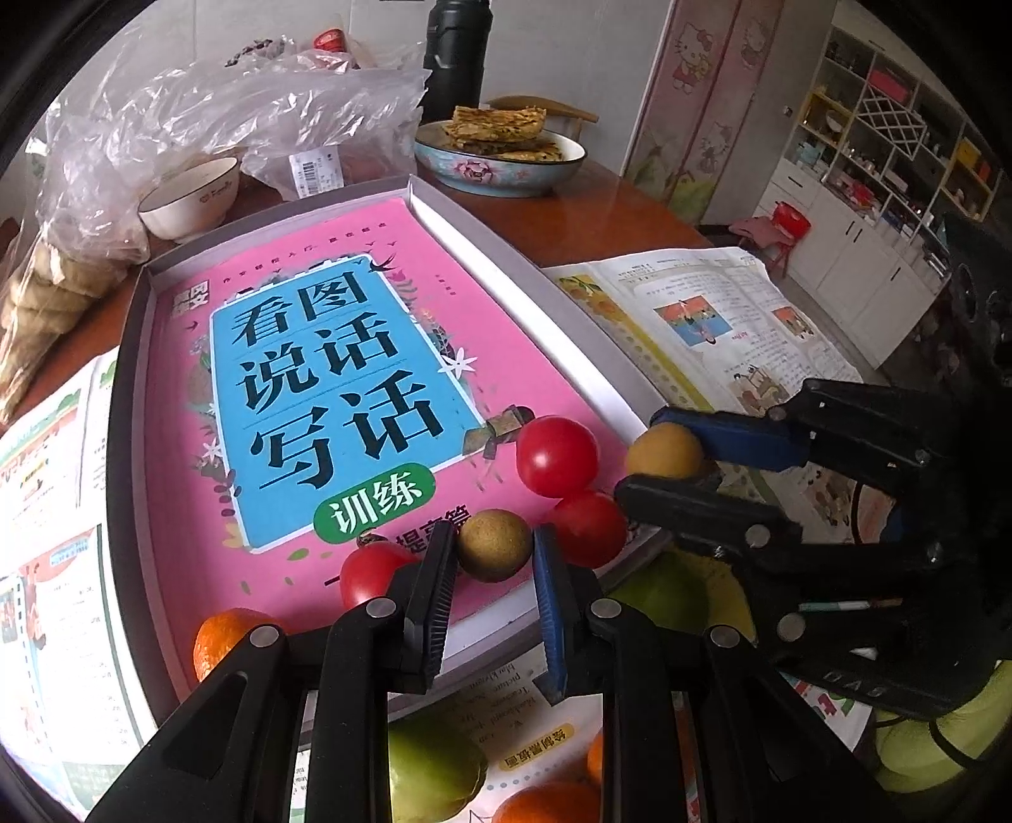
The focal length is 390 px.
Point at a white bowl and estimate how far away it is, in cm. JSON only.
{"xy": [209, 190], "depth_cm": 22.2}
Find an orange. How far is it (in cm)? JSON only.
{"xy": [222, 630], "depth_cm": 8.3}
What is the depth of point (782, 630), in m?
0.065
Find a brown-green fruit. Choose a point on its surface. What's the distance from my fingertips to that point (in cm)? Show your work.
Where the fingertips would meet: at (498, 535), depth ≈ 13.1 cm
Brown-green fruit: at (497, 544), depth ≈ 11.1 cm
Ahead = object depth - fingertip depth = 11.1 - 13.1 = -2.0 cm
Right of the fingertips ≈ 0.0 cm
Down from the fingertips ≈ -0.2 cm
Distance = √(ahead² + right² + down²) = √((-2.0)² + 0.0² + (-0.2)²) = 2.0 cm
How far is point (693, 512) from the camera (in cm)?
10.1
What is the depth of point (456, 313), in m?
0.209
